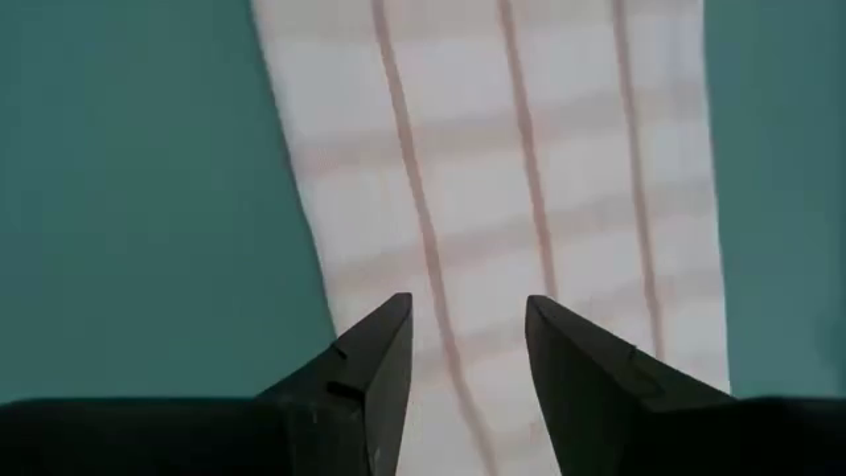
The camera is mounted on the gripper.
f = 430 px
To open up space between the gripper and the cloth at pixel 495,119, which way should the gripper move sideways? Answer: Left.
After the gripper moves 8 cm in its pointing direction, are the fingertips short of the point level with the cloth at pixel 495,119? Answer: Yes.
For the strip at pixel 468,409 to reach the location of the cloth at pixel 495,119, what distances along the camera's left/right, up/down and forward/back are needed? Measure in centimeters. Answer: 1.2 cm right, 16.0 cm up and 2.2 cm back.
